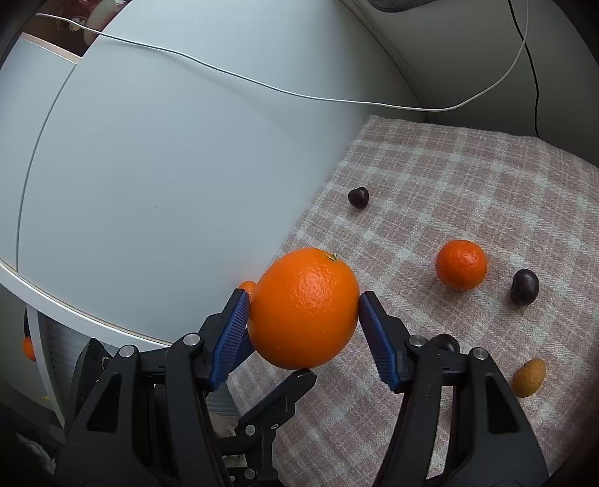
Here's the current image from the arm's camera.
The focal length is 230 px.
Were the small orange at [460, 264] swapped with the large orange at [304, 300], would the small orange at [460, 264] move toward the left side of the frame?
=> yes
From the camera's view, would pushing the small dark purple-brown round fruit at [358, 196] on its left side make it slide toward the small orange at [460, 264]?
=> yes
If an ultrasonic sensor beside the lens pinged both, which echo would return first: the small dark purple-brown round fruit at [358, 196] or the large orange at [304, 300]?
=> the large orange
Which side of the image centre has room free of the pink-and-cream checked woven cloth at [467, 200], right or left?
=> left
